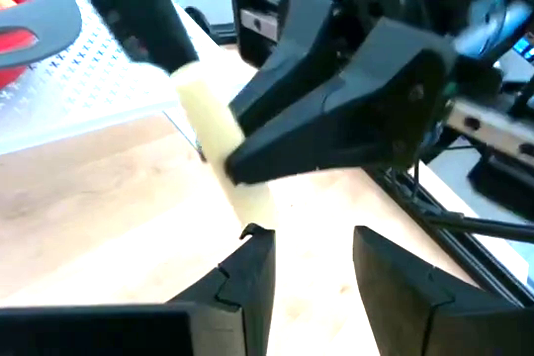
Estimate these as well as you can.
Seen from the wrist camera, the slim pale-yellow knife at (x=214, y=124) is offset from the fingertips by 3.2 centimeters to the left.
